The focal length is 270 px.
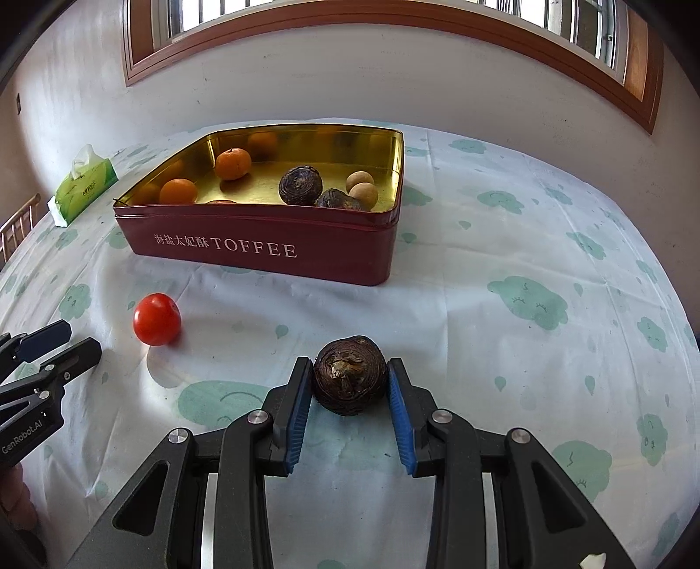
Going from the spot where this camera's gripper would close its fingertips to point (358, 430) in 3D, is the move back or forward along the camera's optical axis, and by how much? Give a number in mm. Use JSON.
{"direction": "back", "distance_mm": 19}

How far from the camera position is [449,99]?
0.424 meters

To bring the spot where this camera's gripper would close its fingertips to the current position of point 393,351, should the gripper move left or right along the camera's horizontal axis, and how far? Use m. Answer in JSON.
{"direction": "right", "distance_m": 0.022}

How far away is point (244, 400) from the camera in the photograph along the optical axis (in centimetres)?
11.8

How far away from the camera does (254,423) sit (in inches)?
2.88

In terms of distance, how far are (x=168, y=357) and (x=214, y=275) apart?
66mm

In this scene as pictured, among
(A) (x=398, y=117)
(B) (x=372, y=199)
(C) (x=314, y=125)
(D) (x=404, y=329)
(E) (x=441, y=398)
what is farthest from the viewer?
(A) (x=398, y=117)

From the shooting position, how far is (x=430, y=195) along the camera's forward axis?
241 millimetres

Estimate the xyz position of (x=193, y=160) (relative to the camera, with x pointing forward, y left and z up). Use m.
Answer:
(0.248, 0.181, 0.160)

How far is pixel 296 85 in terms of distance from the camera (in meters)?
0.468

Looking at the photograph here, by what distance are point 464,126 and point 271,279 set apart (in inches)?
21.73

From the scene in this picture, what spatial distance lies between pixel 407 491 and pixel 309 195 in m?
0.210

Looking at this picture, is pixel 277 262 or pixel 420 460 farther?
pixel 277 262

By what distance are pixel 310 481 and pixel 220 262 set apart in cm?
14.9

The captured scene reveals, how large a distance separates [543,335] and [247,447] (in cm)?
17.4

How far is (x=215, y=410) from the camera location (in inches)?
4.45

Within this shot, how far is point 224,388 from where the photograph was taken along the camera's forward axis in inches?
4.78

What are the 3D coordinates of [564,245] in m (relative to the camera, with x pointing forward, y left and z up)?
(0.206, -0.220, 0.053)

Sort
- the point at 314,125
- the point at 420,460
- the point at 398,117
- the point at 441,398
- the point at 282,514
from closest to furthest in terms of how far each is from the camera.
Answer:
the point at 420,460, the point at 282,514, the point at 441,398, the point at 314,125, the point at 398,117

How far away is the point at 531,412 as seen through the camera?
4.35 inches

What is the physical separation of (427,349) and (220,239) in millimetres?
141

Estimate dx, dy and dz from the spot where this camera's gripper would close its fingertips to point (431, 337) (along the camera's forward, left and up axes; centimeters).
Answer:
(1.2, -4.4, 1.5)

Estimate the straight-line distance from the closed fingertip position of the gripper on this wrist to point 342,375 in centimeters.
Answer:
2.4

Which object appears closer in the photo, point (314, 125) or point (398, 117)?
point (314, 125)

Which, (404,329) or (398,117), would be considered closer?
(404,329)

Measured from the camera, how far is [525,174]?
313mm

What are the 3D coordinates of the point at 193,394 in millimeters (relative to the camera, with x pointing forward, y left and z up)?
(117, 80, -50)
